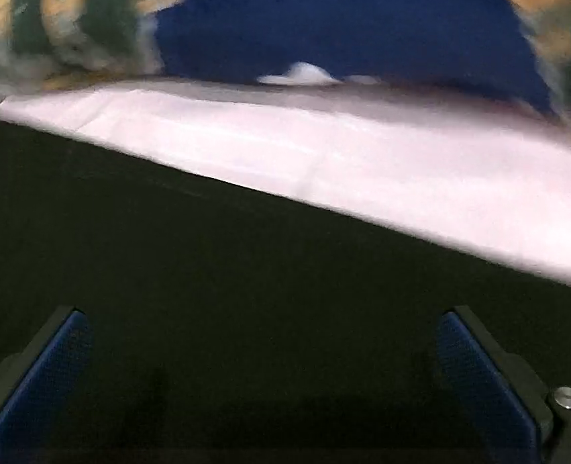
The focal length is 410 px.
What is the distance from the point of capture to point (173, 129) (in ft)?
0.835

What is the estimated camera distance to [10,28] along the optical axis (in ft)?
0.815

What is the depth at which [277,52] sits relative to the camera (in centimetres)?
21.2

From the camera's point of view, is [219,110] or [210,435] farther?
[219,110]

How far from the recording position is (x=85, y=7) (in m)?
0.221

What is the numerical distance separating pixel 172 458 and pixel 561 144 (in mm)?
271

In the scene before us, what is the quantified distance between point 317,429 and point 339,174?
0.131 m

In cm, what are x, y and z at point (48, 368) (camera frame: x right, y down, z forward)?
(-5.6, 3.5, 8.5)

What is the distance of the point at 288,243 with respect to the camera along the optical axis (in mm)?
204

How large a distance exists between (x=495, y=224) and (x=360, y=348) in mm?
95

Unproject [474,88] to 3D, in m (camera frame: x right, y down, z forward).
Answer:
(0.105, -0.076, 0.200)

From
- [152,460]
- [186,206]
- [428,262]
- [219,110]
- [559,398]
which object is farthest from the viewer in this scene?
[219,110]

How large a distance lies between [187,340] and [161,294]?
0.093ft

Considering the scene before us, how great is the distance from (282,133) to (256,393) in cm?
14.7

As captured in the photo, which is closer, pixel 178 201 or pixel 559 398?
pixel 559 398

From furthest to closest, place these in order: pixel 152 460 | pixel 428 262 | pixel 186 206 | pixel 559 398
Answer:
pixel 186 206 → pixel 428 262 → pixel 152 460 → pixel 559 398

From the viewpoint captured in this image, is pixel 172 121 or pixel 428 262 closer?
pixel 428 262

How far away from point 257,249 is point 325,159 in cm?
6.5

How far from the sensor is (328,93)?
249mm

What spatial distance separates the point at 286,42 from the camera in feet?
0.670

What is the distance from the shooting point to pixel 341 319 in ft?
0.600

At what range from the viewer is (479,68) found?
0.599ft

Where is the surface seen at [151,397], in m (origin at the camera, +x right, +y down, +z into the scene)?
(-0.060, 0.078, 0.174)
